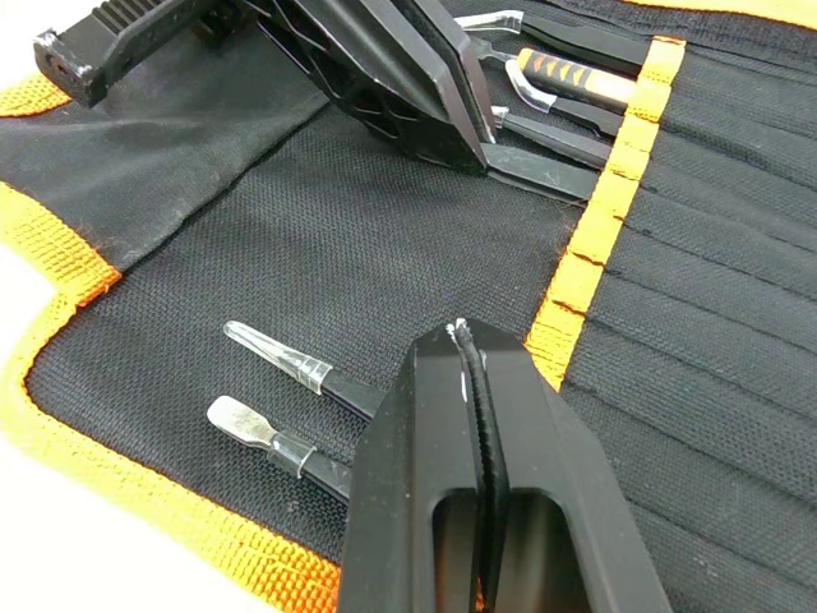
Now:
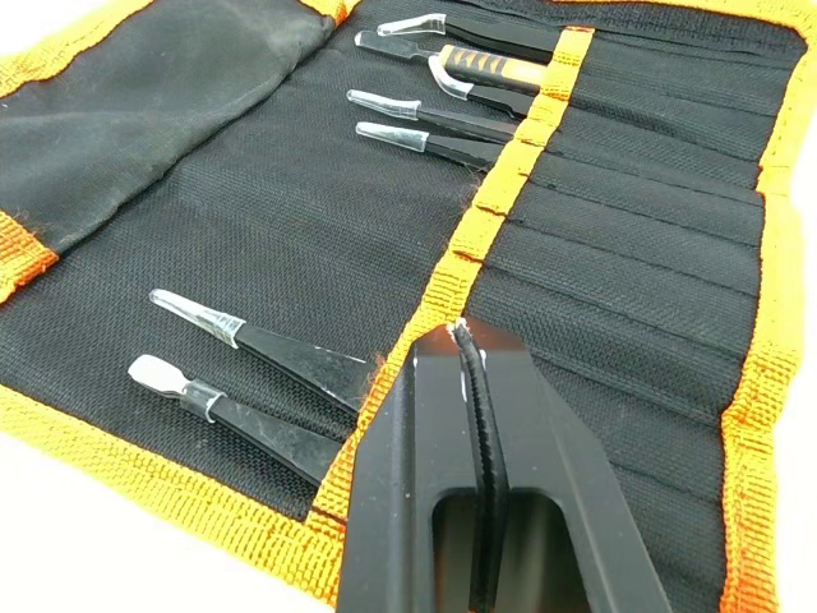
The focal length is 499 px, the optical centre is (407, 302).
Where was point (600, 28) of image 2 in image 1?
[692, 41]
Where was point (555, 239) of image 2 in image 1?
[658, 289]
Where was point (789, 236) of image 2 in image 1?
out of view
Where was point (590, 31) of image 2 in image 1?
[681, 43]
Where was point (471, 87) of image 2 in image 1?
[554, 99]
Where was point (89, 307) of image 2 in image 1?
[158, 337]
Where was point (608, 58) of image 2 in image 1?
[701, 76]
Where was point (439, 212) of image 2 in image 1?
[534, 255]
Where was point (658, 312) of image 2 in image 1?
[770, 380]
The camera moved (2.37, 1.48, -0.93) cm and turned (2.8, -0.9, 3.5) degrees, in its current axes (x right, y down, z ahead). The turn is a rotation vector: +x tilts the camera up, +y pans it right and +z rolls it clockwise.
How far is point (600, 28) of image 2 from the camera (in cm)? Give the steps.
Same point in image 1: (692, 41)
Lens distortion: small
Corrected for the turn = (692, 41) rotated by (-2.8, 0.9, -3.5) degrees = (680, 52)
Parallax in x = 680 - 600 = 80 px
Pixels from centre = 680 - 407 = 273 px
Depth = (focal length * move right - pixels from centre * move ahead) / parallax = (499 * 2.37 - 273 * (-0.93)) / 80 = (1182.63 - (-253.89)) / 80 = 1436.52 / 80 = 18.0 cm
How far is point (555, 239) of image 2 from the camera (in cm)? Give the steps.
Same point in image 1: (658, 289)
Lens distortion: small
Corrected for the turn = (658, 289) rotated by (-2.8, 0.9, -3.5) degrees = (667, 298)
Parallax in x = 667 - 555 = 112 px
Pixels from centre = 667 - 407 = 260 px
Depth = (focal length * move right - pixels from centre * move ahead) / parallax = (499 * 2.37 - 260 * (-0.93)) / 112 = (1182.63 - (-241.8)) / 112 = 1424.43 / 112 = 12.7 cm
